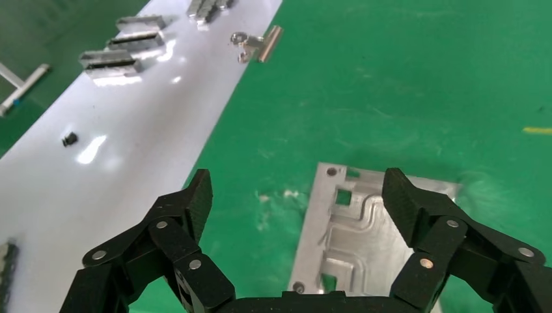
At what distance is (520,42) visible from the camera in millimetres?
316

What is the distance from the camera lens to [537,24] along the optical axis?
326 millimetres
